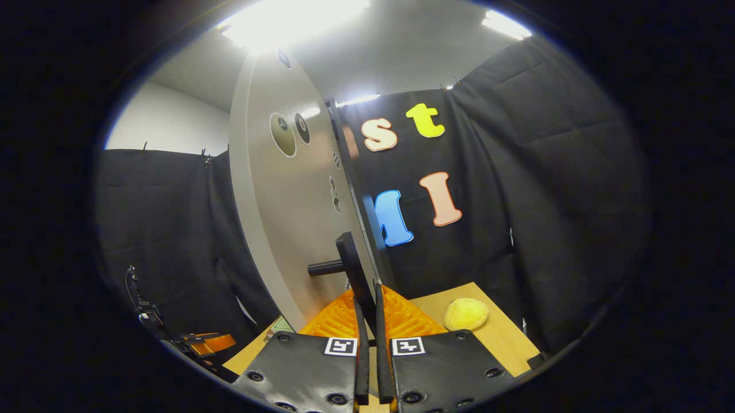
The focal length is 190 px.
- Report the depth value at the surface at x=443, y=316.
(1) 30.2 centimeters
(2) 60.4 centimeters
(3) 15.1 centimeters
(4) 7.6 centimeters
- (2)
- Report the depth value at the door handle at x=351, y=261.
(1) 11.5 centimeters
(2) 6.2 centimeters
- (1)
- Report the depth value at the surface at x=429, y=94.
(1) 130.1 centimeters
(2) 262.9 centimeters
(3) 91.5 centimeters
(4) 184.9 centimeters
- (3)
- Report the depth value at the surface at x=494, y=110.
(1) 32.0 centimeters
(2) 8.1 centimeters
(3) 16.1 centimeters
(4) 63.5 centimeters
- (4)
